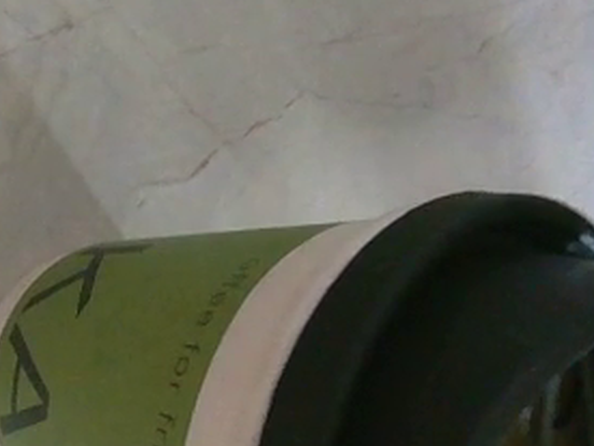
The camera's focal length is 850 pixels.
**Depth-wise, point 87,134 or the cup seen at 175,423: which comes first?**
The cup seen at 175,423 is closer to the camera.

**Depth-wise, point 491,100 or point 354,436: which comes first?**
Point 354,436 is closer to the camera.

**Depth-wise, point 123,22 or point 487,218: which comes first?**
Point 487,218 is closer to the camera.

